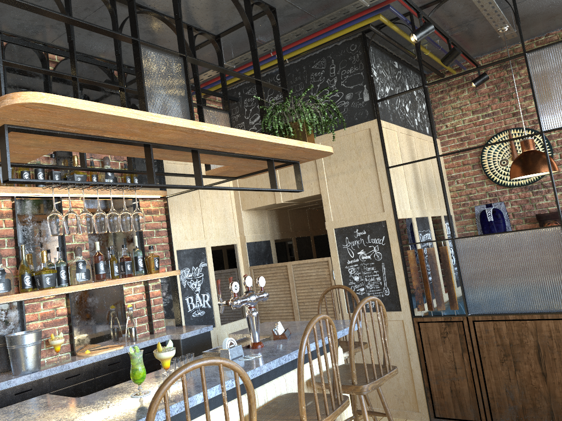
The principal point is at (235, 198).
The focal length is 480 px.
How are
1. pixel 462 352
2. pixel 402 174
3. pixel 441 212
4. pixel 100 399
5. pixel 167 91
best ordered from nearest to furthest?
1. pixel 100 399
2. pixel 167 91
3. pixel 462 352
4. pixel 402 174
5. pixel 441 212

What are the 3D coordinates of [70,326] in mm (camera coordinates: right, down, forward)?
(-1174, 919, 3456)

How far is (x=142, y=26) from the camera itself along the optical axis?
144 inches

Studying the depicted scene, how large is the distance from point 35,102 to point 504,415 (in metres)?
3.79

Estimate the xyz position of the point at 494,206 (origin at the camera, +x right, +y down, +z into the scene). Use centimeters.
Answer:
(276, 9, 515)

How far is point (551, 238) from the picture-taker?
134 inches

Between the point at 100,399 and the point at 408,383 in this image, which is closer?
the point at 100,399

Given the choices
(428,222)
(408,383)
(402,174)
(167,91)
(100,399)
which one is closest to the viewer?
(100,399)

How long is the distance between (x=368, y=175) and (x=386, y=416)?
2.08 meters

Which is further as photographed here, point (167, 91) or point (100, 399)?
point (167, 91)

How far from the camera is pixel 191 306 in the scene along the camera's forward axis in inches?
174

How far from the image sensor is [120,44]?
10.3 ft

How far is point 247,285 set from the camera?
2842mm

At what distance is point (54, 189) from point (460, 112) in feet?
14.4

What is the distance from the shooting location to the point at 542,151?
488 cm

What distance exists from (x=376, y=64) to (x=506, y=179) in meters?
1.97

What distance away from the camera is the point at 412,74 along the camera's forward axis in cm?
529

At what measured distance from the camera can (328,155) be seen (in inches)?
135

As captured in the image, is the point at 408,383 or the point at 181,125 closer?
the point at 181,125

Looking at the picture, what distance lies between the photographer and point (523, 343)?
11.4 feet

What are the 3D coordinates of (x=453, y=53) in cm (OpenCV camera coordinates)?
(189, -126, 421)

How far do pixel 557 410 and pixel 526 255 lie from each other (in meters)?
1.07

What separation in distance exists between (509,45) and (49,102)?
16.7 feet
